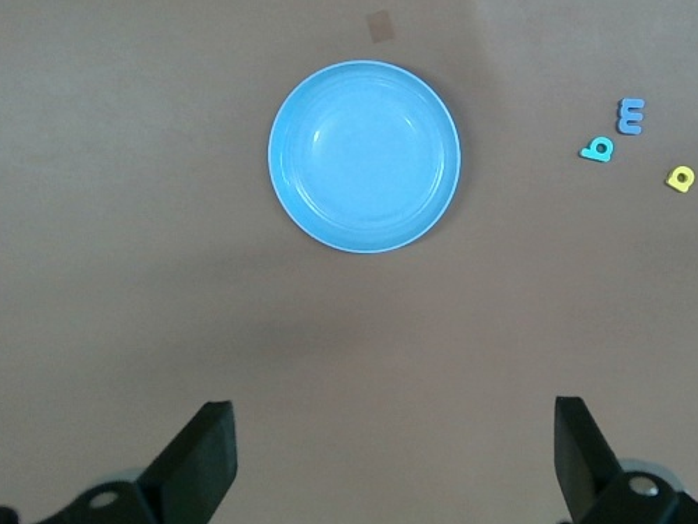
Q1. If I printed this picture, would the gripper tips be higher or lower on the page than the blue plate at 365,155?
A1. The gripper tips are lower in the picture.

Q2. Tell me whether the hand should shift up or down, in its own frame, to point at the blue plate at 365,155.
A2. Shift up.

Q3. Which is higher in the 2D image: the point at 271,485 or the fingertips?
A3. The fingertips are higher in the 2D image.

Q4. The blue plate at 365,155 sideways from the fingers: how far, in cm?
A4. Maybe 6.1 centimeters left.

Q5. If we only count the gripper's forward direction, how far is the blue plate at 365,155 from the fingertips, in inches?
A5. 16.5 inches.

